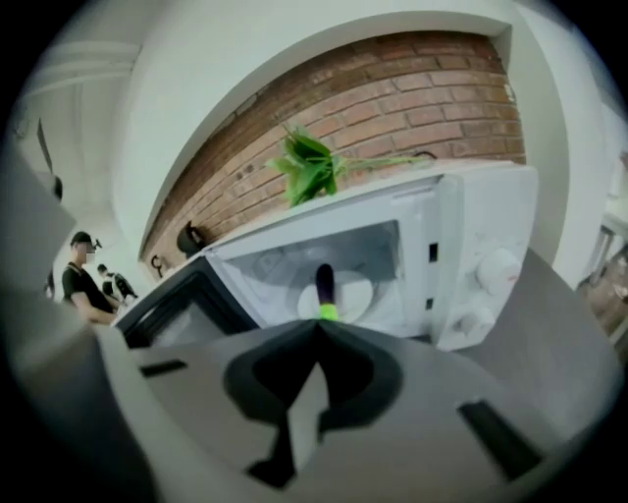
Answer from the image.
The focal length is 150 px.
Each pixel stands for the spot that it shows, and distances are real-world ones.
Any idea how far the spot at pixel [204, 273] is from the spot at pixel [437, 331]? 14.6 inches
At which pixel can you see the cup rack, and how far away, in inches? I can't answer that: there isn't a cup rack in the photo.
Is it the case that the spot at pixel [267, 195] lies farther from the camera than the spot at pixel [334, 145]? yes
Where in the image do you see a green plant, and how far from the camera (in inches)? [308, 162], 7.2 inches
Can you tell how far the pale turntable plate is from the camera? 11.6 inches
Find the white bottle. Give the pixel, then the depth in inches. I don't see the white bottle anywhere in the frame.
